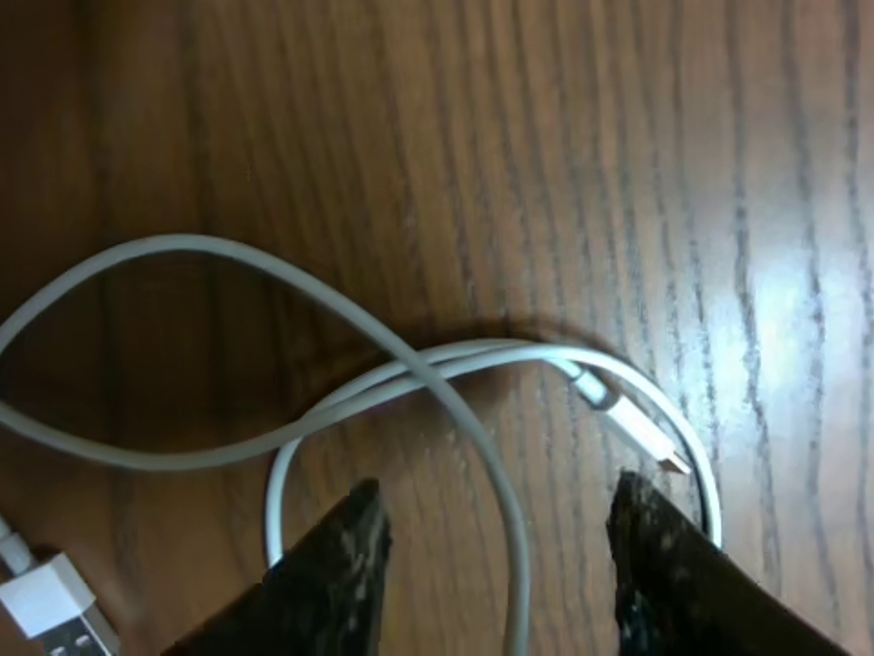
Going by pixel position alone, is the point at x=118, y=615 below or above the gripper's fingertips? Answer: Below
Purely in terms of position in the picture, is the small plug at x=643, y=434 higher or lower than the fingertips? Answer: Higher
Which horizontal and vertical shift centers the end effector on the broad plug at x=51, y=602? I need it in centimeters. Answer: Left by 9.5 centimetres, down by 3.6 centimetres
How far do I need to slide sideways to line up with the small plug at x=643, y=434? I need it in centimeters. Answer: Right by 3.3 centimetres
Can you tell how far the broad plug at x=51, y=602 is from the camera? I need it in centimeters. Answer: 12.7 centimetres
